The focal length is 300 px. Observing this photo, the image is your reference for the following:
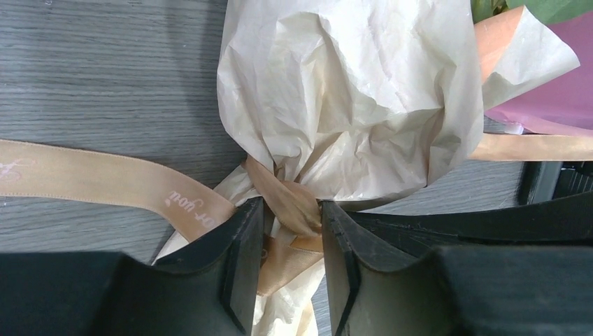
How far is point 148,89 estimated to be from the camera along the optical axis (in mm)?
145

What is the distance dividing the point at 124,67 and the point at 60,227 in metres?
0.084

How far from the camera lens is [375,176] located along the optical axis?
144mm

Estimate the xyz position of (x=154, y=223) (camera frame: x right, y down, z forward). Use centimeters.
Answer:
(-7.9, 3.0, 16.6)

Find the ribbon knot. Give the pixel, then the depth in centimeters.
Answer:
[296,211], 14.4 centimeters

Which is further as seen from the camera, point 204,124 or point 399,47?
point 204,124

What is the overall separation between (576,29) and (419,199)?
154 millimetres

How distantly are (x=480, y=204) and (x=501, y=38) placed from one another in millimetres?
225

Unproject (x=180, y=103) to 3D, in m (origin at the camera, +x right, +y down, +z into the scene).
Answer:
(-0.059, -0.033, 0.153)

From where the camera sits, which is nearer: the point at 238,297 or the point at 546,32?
the point at 238,297

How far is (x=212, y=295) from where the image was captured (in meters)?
0.063

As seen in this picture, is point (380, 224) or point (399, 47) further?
point (380, 224)

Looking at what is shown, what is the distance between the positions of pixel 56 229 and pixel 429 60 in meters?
0.187

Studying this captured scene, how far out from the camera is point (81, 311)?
3.1 cm

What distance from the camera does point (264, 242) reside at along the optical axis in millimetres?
154

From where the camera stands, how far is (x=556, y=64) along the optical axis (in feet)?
0.454

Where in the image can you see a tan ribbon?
(91,178)

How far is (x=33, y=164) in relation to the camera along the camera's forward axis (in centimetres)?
13.3

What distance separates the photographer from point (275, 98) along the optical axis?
0.124 metres
